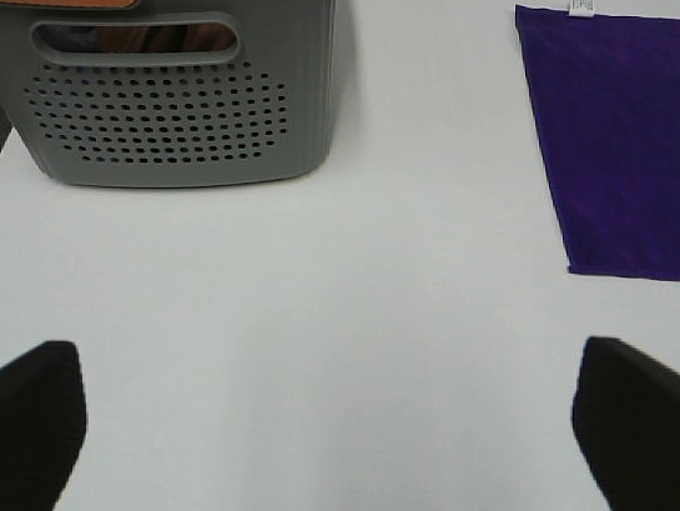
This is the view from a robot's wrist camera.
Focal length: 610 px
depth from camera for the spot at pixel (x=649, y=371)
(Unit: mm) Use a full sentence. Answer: The distance between the lens and the spot at pixel (x=649, y=371) is 104 millimetres.
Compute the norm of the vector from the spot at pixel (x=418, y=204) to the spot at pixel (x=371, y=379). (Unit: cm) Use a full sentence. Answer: The distance of the spot at pixel (x=418, y=204) from the spot at pixel (x=371, y=379) is about 15.3 centimetres.
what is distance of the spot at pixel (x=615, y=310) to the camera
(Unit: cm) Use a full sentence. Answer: The spot at pixel (x=615, y=310) is at a depth of 42.4 centimetres.
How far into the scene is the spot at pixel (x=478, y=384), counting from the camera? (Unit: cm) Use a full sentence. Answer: From where the picture was taken, the spot at pixel (x=478, y=384) is about 38.9 centimetres away.
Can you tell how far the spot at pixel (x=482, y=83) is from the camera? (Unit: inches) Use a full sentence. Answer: The spot at pixel (x=482, y=83) is at a depth of 22.6 inches.
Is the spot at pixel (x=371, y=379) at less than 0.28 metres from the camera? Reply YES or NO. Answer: NO
